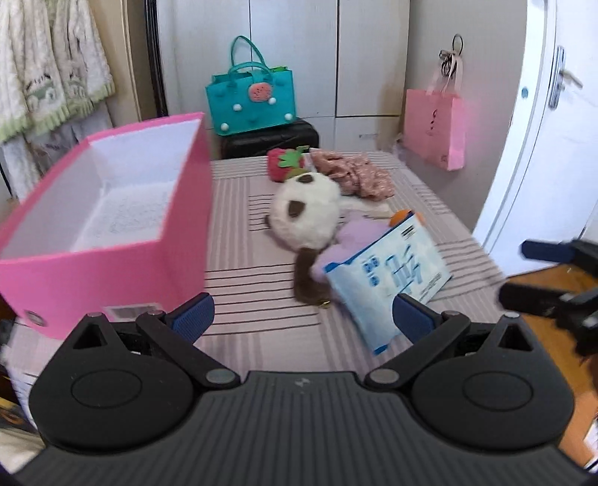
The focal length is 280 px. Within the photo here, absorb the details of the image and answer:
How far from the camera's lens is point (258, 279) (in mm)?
273

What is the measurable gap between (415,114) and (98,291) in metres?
1.141

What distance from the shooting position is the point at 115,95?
917 millimetres

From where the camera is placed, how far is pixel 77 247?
0.945 feet

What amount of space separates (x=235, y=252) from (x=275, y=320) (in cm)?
9.9

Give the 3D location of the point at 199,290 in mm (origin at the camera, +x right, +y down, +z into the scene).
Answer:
(-90, 53, 231)

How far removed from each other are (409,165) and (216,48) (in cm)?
97.6

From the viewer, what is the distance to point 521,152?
26.06 inches

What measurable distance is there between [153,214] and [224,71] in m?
0.835

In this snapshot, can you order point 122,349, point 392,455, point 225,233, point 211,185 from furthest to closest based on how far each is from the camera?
1. point 211,185
2. point 225,233
3. point 122,349
4. point 392,455

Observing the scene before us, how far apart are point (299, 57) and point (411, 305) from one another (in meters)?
1.115

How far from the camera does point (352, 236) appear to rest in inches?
10.80

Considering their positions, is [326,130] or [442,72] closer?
[442,72]

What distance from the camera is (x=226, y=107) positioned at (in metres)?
0.855

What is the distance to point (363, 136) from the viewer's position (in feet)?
4.151

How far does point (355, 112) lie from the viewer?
1.174 m

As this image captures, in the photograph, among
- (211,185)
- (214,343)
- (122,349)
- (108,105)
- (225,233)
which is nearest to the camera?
(122,349)

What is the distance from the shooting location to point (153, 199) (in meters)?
0.374

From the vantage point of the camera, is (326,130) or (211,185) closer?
(211,185)

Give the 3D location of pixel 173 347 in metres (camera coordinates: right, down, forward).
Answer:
(-0.038, 0.035, 0.072)

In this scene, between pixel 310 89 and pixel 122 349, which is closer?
pixel 122 349

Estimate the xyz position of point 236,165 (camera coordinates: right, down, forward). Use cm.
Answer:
(-11.2, -11.4, 46.7)
